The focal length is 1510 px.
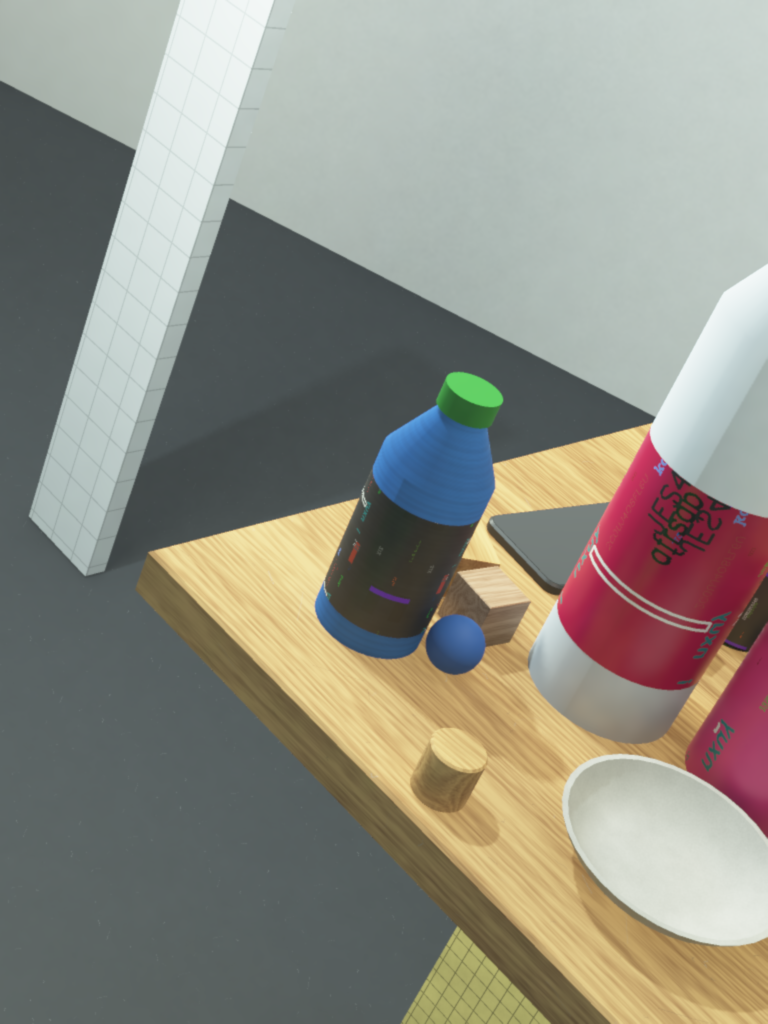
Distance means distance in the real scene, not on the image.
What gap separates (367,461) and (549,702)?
209.4 centimetres

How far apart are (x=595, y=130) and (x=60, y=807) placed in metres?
2.067

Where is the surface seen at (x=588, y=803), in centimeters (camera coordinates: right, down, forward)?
(10.0, 14.3, 73.8)

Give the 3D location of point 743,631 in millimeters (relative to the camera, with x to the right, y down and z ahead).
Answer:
(218, 73, 915)

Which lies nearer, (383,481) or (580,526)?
(383,481)

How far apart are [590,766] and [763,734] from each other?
89 millimetres

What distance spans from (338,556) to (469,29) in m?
2.778

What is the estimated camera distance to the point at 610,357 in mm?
3532

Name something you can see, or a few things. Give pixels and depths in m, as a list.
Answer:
- cylinder (448, 770): 0.697 m
- block (487, 603): 0.813 m

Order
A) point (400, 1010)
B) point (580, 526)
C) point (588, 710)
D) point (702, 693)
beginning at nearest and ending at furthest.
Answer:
point (588, 710) → point (702, 693) → point (580, 526) → point (400, 1010)

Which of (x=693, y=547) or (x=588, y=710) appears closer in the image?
(x=693, y=547)

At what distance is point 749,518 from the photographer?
0.730 meters

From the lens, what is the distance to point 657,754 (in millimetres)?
812

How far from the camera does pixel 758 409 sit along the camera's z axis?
70.2 centimetres

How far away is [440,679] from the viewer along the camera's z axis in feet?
2.611

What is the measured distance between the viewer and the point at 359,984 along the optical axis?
1.850 meters

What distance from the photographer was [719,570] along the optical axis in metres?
0.747

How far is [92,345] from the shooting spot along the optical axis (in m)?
2.181
